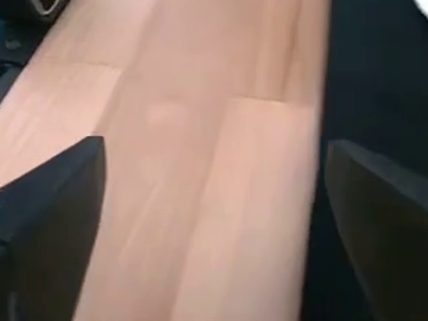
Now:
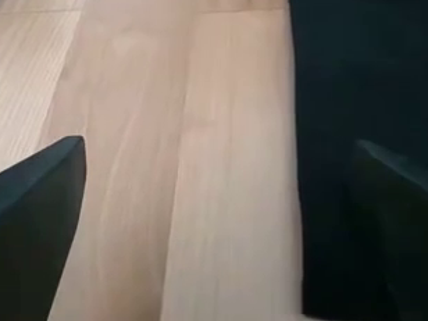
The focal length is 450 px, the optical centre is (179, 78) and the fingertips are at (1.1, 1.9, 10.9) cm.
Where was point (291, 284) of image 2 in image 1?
out of view
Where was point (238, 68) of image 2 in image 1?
[261, 161]
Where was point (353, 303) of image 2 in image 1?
out of view
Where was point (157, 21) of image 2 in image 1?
[192, 95]
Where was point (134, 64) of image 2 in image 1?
[163, 136]
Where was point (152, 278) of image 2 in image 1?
out of view
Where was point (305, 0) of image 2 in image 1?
[339, 98]
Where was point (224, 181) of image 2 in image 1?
[233, 265]
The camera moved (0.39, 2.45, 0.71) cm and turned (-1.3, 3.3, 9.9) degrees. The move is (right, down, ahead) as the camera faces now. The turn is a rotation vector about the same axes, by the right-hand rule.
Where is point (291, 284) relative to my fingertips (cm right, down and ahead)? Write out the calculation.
Match in image 1: out of view, so can't triangulate
Estimated depth ≈ 10.7 cm
Right of the camera = (x - centre x) × depth / focal length = (291 - 179) × 10.7 / 450 = 2.7 cm
Down from the camera = (y - centre y) × depth / focal length = (284 - 78) × 10.7 / 450 = 4.9 cm
From the fingertips = (right, down, depth) - fingertips = (2.7, 4.9, 10.7) - (1.1, 1.9, 10.9) = (1.6, 3.0, -0.2) cm
Between the fingers? no
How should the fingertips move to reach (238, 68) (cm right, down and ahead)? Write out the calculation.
Match in image 1: (261, 161)
Lens distortion: small
With the camera's turn undone = (261, 161) rotated by (1.3, -3.3, -9.9) degrees = (246, 137)
Shift in y = 137 - 68 = 69 px
Pixels from centre = 137 - 78 = 59 px
Depth = (focal length × move down - pixels from centre × move ahead) / shift = (450 × 2.45 - 59 × 0.71) / 69 = (1102.5 - 41.89) / 69 = 1060.61 / 69 = 15.4 cm
Right of the camera = (x - centre x) × depth / focal length = (238 - 179) × 15.4 / 450 = 2.0 cm
Down from the camera = (y - centre y) × depth / focal length = (68 - 78) × 15.4 / 450 = -0.3 cm
From the fingertips = (right, down, depth) - fingertips = (2.0, -0.3, 15.4) - (1.1, 1.9, 10.9) = (0.9, -2.2, 4.5) cm
Between the fingers? no
